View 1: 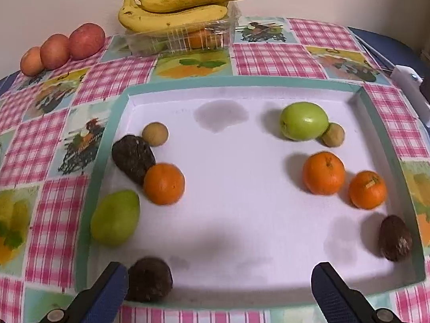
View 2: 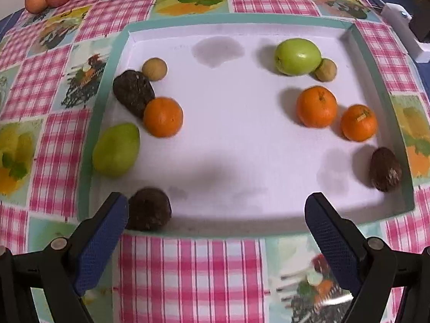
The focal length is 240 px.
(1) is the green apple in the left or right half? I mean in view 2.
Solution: Right
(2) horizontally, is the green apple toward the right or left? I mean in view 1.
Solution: Right
